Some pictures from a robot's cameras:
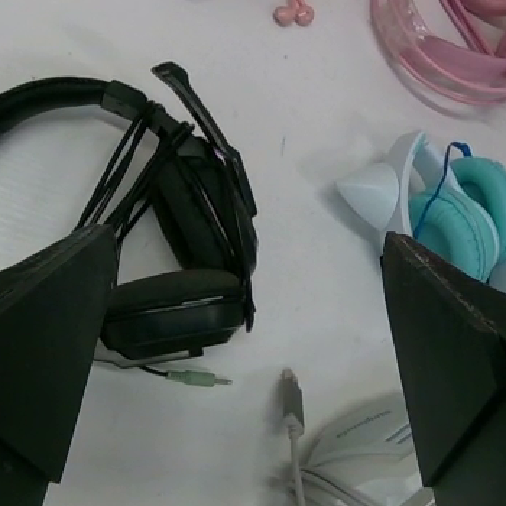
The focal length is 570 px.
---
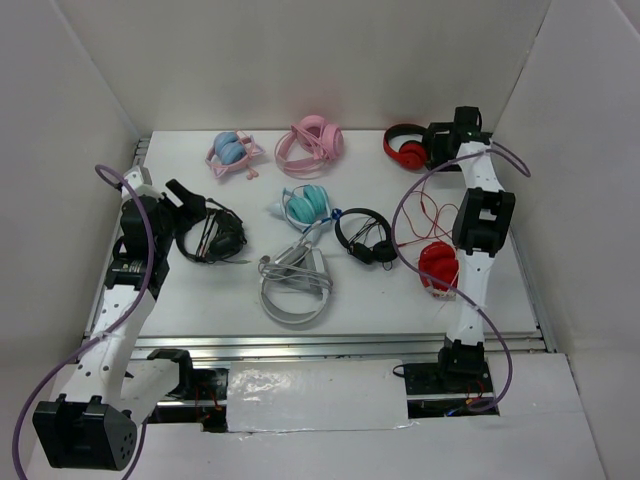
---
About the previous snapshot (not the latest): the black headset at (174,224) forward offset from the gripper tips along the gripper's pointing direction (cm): 11.0
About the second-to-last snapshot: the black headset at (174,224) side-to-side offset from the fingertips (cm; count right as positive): -5.0
